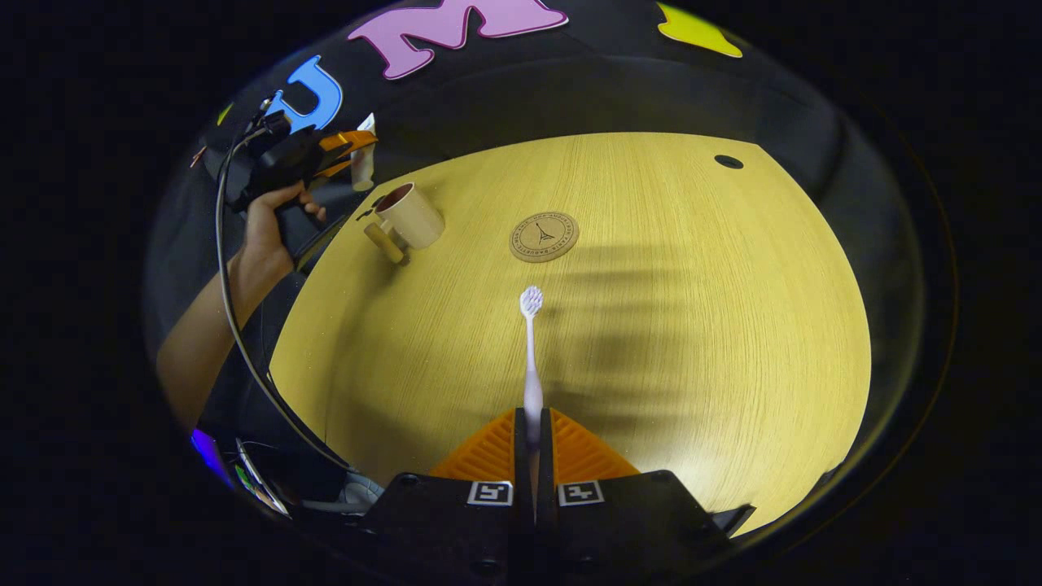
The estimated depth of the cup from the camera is 34.5 cm.
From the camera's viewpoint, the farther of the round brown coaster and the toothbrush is the round brown coaster.
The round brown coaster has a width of 9.0 cm.
